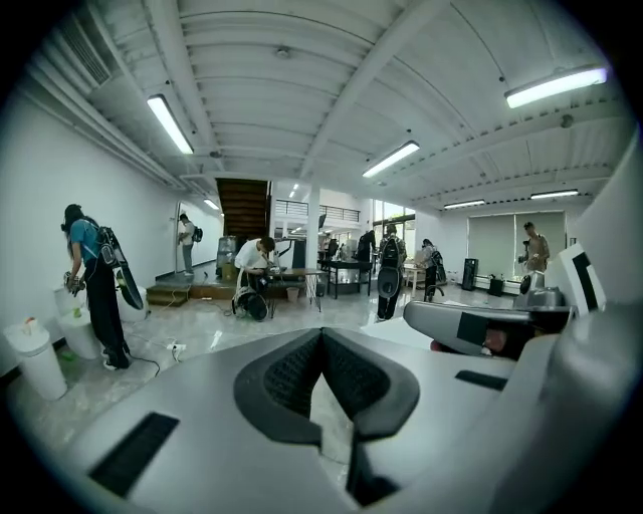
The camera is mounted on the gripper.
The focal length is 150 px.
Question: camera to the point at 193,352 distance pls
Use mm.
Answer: Around 1202 millimetres

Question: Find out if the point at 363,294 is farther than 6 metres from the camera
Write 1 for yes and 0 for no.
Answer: 0

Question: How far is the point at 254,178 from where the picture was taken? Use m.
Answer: Around 2.935 metres

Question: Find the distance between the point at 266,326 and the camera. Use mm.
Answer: Around 2010 millimetres

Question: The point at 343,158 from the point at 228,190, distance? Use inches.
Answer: Around 107.8 inches

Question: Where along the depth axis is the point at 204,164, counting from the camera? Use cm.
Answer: Around 235.5 centimetres

